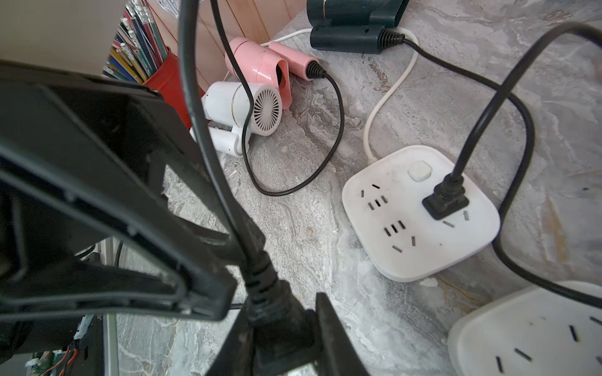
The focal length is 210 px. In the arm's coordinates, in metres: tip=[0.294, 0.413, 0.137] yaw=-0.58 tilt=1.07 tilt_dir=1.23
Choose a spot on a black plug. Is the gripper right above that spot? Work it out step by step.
Black plug: pixel (277, 322)
Going straight down, the gripper lands at: (290, 305)
Error right in the image ~ 0.008 m (measured parallel to the ground, though from here the point appears left of the landing spot)
Error up in the image ~ -0.007 m
Image right, in the arm's axes = (cos(yaw), sin(yaw)) = (cos(-0.58), sin(-0.58)) = (0.836, -0.548)
Image up, in the arm's axes = (-sin(yaw), cos(yaw)) = (0.548, 0.836)
Move = error right * image right + error up * image up = 0.008 * (0.836, -0.548) + (-0.007) * (0.548, 0.836) = (0.003, -0.010) m
Target = tip + move = (0.294, 0.413) + (0.003, -0.010) = (0.297, 0.403) m
Distance to move = sqrt(0.003**2 + (-0.010)**2) = 0.010 m
Lined up (within 0.02 m)? 0.010 < 0.02, so yes
